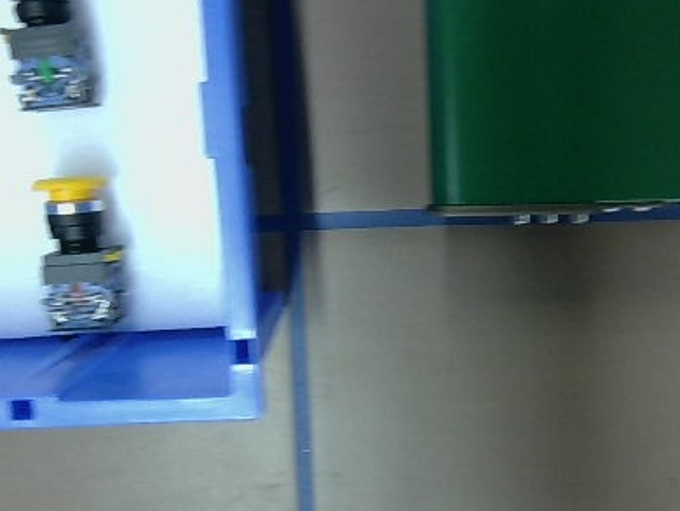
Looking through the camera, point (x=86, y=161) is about 0.44 m away.
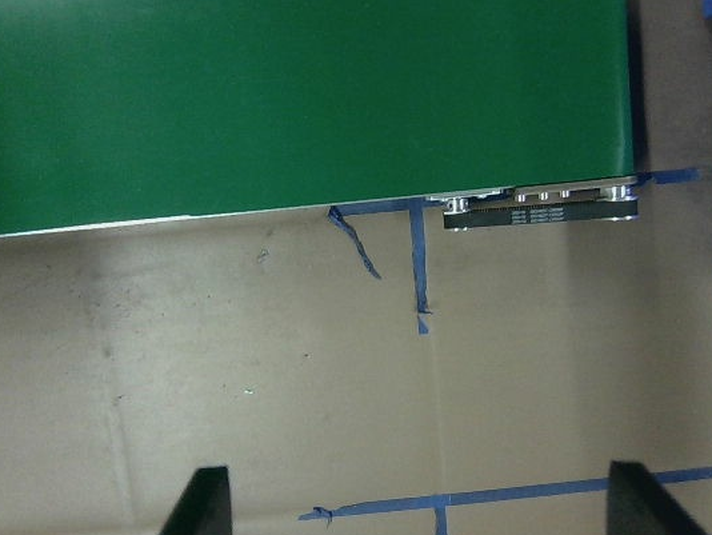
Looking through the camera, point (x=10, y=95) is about 0.38 m away.
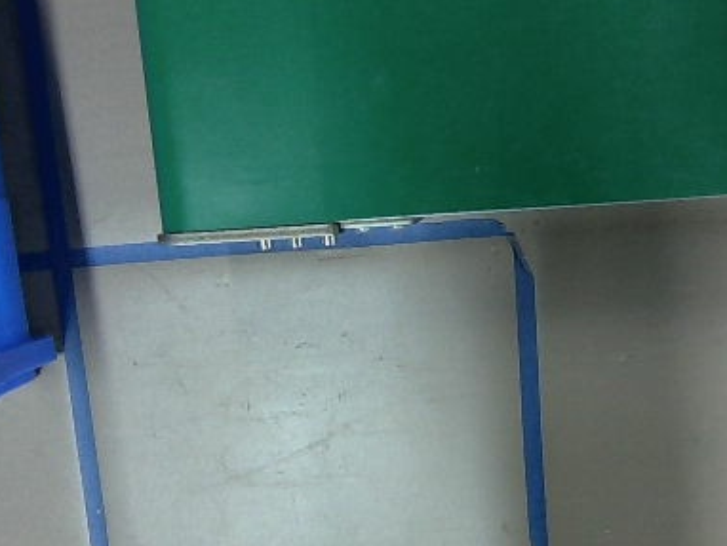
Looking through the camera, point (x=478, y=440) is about 0.47 m away.
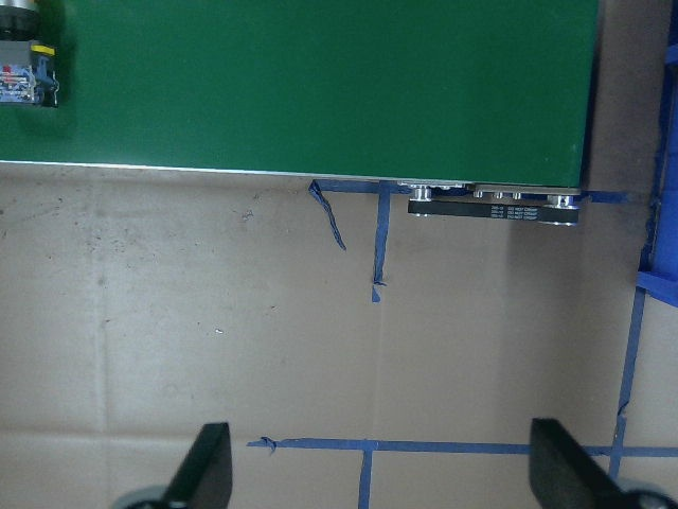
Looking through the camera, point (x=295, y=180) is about 0.42 m away.
